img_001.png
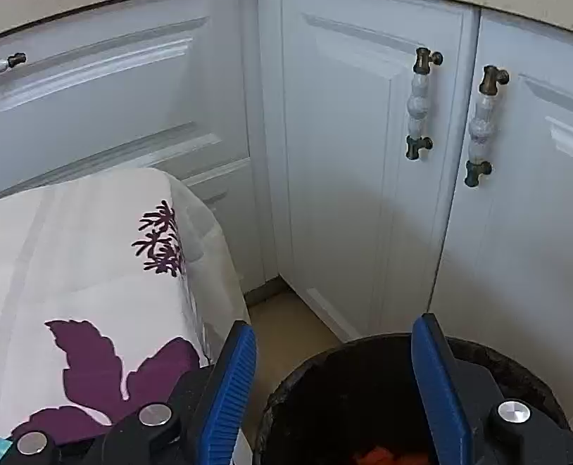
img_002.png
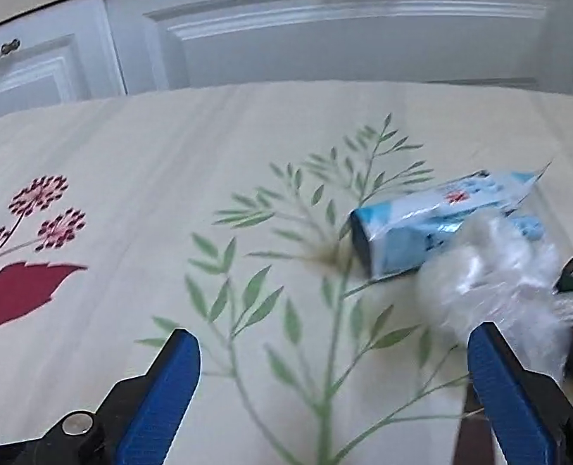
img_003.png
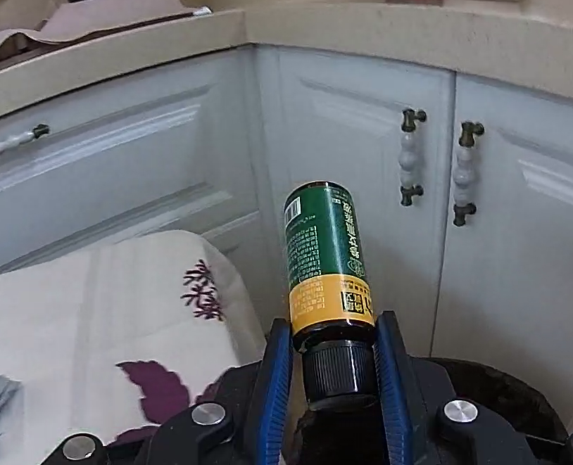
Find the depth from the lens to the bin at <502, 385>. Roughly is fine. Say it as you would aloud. Four hundred four millimetres.
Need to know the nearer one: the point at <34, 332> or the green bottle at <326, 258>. The green bottle at <326, 258>.
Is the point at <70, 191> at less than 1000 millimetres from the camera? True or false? True.
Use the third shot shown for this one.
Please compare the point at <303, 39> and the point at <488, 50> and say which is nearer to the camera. The point at <488, 50>.
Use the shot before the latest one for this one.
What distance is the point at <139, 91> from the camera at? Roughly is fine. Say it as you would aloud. Five hundred ninety-two millimetres.
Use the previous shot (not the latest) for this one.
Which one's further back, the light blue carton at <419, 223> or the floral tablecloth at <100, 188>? The floral tablecloth.
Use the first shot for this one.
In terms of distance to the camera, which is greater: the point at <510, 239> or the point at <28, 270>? The point at <510, 239>.
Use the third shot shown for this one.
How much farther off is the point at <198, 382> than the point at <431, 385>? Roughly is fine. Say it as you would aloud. One hundred sixty millimetres.
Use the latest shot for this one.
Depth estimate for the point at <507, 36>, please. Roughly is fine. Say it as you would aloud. Two hundred ninety-seven millimetres.
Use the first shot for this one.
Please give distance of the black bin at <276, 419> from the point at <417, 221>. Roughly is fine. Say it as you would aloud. Two hundred eighty-three millimetres.
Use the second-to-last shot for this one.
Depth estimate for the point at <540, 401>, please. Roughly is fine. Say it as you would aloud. Seventy-four millimetres.
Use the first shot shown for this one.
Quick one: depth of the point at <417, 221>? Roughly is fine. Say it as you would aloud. Four hundred ninety-six millimetres.
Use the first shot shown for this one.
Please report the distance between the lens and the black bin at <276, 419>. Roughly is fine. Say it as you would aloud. Three hundred forty-one millimetres.
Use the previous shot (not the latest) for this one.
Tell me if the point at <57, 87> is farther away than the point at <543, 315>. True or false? True.
